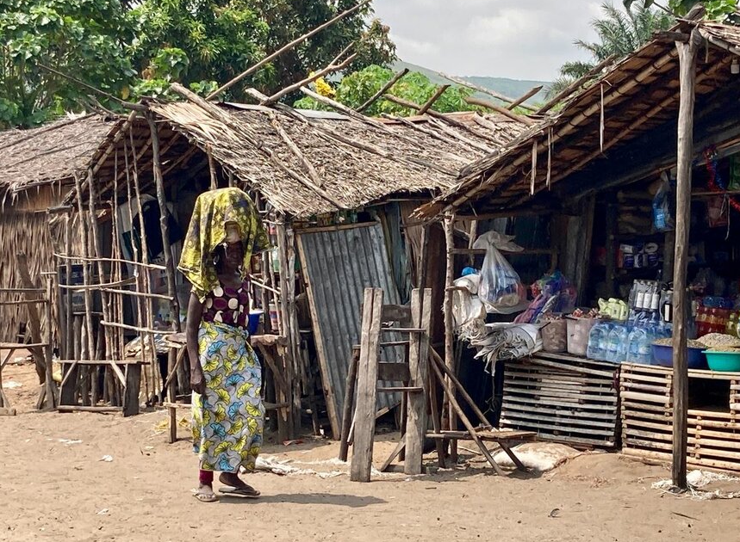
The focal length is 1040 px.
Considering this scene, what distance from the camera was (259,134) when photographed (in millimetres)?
11418

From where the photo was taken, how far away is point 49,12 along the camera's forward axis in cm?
1875

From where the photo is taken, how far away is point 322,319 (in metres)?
10.7

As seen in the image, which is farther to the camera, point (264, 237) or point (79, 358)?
point (79, 358)

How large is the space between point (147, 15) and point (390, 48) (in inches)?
242

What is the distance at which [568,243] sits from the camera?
9885 mm

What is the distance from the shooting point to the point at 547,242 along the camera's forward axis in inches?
406

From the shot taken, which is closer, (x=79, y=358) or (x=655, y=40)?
(x=655, y=40)

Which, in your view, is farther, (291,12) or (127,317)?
(291,12)

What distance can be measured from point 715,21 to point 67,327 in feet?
27.8

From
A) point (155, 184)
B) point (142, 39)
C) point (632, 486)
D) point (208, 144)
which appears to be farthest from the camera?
point (142, 39)

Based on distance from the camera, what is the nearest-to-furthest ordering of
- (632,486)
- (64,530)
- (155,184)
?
1. (64,530)
2. (632,486)
3. (155,184)

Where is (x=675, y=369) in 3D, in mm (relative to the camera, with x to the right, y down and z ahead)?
(2028, 654, 6869)

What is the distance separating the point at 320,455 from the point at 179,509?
3.08 meters

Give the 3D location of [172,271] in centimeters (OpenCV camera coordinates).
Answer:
(-216, 0, 1137)

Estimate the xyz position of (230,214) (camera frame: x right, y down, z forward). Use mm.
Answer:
(-871, -352, 6471)

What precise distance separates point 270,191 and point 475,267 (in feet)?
8.26

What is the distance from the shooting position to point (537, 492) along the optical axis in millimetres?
7598

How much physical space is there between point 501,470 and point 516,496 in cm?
88

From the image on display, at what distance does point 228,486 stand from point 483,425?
9.20 ft

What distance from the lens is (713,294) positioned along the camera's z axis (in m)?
9.06

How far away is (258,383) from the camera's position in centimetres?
677

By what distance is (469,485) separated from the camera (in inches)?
309
